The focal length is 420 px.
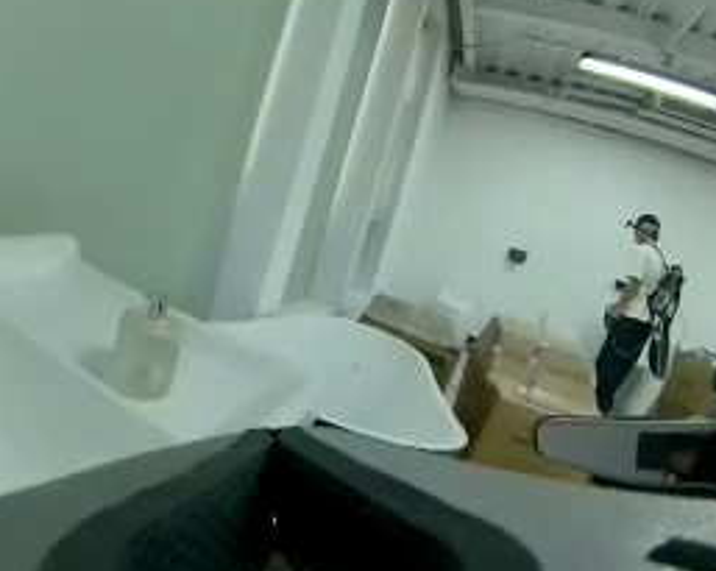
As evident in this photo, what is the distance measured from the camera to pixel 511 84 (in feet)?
13.555

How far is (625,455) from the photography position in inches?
8.19

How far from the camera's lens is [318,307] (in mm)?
2492

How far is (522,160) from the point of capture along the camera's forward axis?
13.937 ft

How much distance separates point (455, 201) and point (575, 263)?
1.383 metres

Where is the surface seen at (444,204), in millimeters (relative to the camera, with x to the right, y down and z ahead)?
(923, -835, 4435)

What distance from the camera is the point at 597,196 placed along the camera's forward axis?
414.8cm

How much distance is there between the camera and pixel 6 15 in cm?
44.1

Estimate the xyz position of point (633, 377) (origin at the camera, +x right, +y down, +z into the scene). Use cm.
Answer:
(251.8, 87.0, 367.8)

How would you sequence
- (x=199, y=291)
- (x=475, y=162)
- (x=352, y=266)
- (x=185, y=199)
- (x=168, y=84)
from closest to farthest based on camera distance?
(x=168, y=84)
(x=185, y=199)
(x=199, y=291)
(x=352, y=266)
(x=475, y=162)

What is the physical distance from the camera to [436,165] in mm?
4400

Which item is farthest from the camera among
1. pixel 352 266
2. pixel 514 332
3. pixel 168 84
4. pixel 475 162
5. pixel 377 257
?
pixel 475 162

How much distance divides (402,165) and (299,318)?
1901mm

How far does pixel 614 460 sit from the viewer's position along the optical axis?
0.212m

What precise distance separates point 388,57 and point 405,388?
1.854 m

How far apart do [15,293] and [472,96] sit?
14.957ft

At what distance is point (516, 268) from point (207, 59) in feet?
13.125

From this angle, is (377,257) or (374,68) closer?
(374,68)

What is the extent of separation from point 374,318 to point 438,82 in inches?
95.71

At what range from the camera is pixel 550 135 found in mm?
4171

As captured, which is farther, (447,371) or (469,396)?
(469,396)

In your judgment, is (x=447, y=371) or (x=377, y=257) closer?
(x=447, y=371)

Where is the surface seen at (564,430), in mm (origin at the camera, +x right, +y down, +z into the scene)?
(118, 83, 236)
